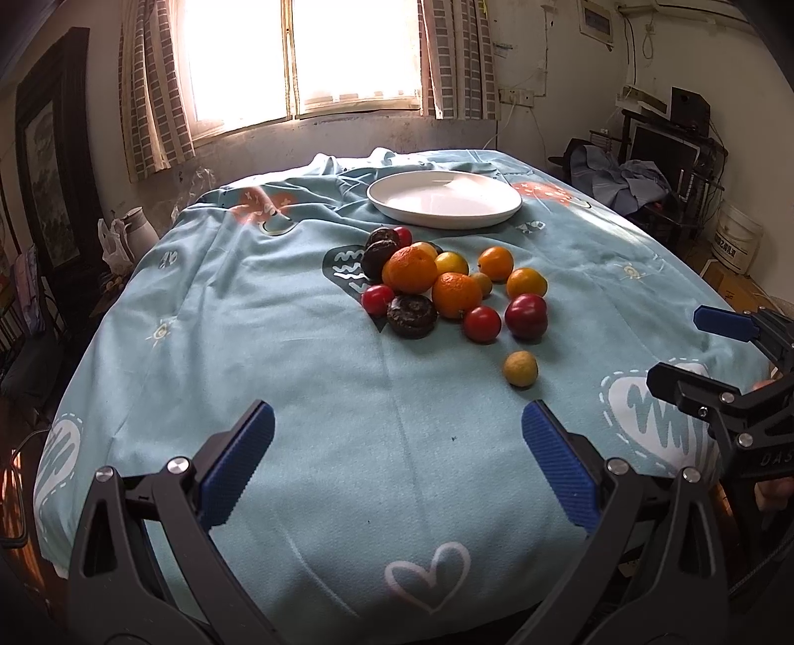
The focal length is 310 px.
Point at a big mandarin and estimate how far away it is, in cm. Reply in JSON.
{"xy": [456, 292], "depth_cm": 25.6}
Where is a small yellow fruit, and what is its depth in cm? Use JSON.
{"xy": [519, 368], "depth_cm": 20.6}
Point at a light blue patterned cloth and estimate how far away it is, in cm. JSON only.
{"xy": [398, 511], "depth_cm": 13.9}
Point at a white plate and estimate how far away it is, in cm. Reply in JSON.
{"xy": [456, 200], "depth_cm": 51.3}
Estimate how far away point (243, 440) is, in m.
0.082
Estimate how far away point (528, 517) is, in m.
0.127
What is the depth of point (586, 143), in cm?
104.2
